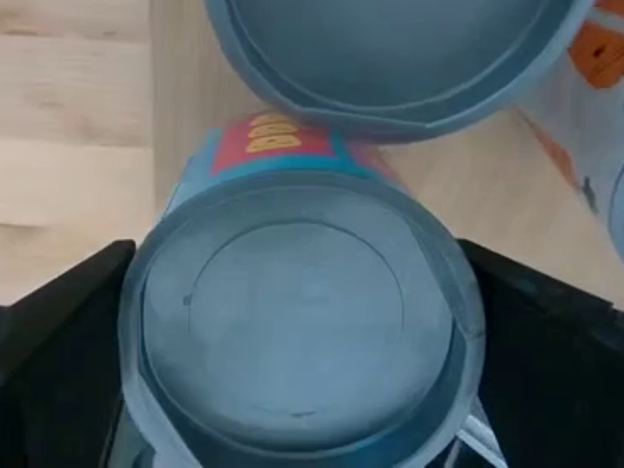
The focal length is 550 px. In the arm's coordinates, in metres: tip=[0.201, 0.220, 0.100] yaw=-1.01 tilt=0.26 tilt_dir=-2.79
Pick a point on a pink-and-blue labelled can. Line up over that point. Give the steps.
Pink-and-blue labelled can: at (302, 321)
Spot straight below the gripper: (298, 260)
Error right in the image ≈ 0.000 m
Error up in the image ≈ 0.002 m
Image right, in the arm's axes = (cos(yaw), sin(yaw)) = (cos(-1.01), sin(-1.01)) = (0.532, -0.847)
Image up, in the arm's axes = (-sin(yaw), cos(yaw)) = (0.847, 0.532)
Move = error right * image right + error up * image up = 0.000 * (0.532, -0.847) + 0.002 * (0.847, 0.532) = (0.002, 0.001) m
Goal = tip + move = (0.201, 0.220) + (0.002, 0.001) = (0.203, 0.221) m
Length of the move = sqrt(0.002^2 + 0.001^2) = 0.002 m
Already lined up (within 0.02 m)? 0.002 < 0.02, so yes
